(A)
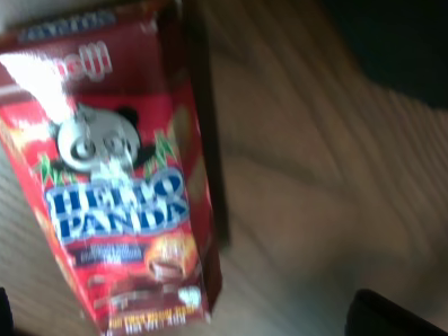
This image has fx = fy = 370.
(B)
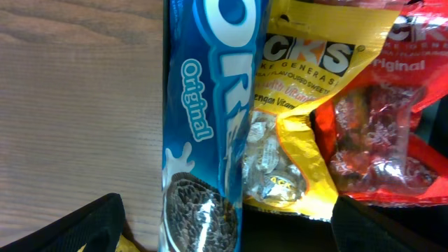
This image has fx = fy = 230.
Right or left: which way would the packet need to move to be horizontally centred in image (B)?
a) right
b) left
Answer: b
